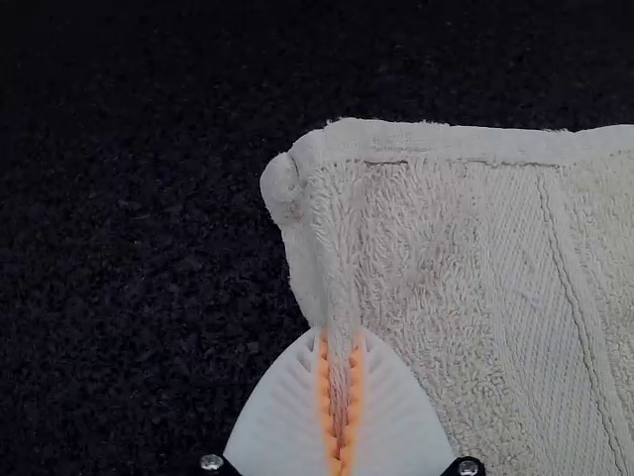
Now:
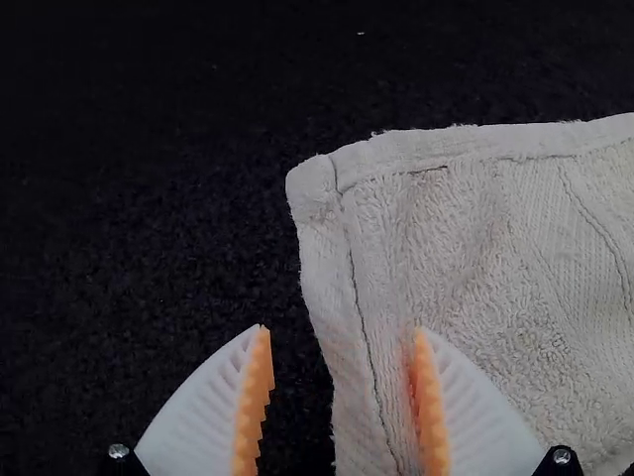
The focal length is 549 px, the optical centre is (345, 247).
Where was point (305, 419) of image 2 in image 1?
out of view
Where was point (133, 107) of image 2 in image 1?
out of view
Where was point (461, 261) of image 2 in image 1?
moved
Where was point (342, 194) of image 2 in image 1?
moved
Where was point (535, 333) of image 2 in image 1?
moved
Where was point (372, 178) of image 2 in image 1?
moved
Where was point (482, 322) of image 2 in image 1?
moved
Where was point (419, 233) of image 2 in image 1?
moved
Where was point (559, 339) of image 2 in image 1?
moved
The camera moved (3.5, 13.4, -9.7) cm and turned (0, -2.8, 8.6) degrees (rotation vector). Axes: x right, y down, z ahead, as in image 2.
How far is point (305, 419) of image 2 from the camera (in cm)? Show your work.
Match in image 1: out of view, so can't triangulate
Depth ≈ 14.1 cm
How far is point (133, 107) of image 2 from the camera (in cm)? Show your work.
Match in image 1: out of view, so can't triangulate
Depth ≈ 18.8 cm
